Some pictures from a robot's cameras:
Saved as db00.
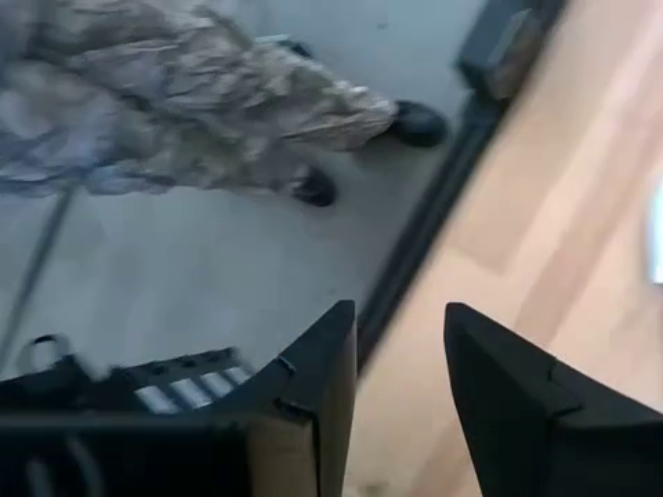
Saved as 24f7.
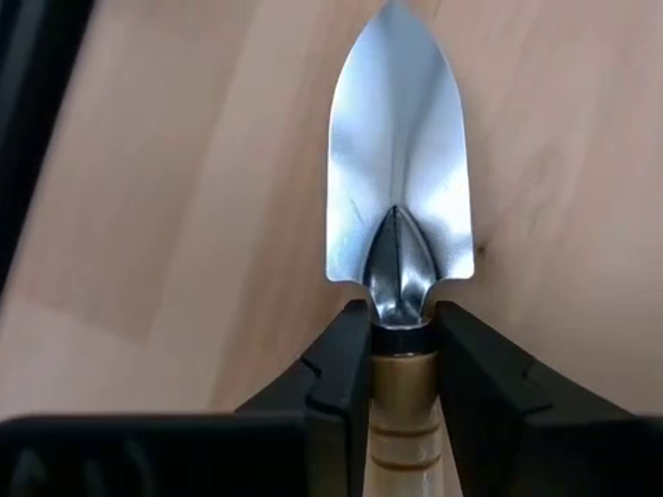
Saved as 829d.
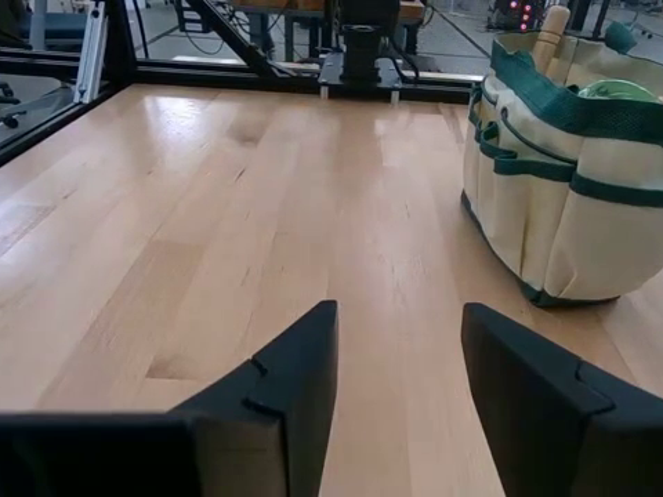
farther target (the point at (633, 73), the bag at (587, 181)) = point at (633, 73)
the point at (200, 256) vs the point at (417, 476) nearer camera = point at (417, 476)
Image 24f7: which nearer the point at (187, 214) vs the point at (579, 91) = point at (579, 91)
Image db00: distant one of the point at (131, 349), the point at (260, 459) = point at (131, 349)
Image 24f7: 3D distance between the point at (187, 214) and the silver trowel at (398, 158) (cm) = 6
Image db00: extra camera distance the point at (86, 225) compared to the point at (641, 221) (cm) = 144
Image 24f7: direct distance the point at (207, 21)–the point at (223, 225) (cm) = 5
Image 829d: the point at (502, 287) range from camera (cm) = 32
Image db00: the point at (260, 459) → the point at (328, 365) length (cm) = 3
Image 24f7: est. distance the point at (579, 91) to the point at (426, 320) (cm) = 6
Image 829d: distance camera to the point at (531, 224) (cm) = 28
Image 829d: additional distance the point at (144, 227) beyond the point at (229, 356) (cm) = 11
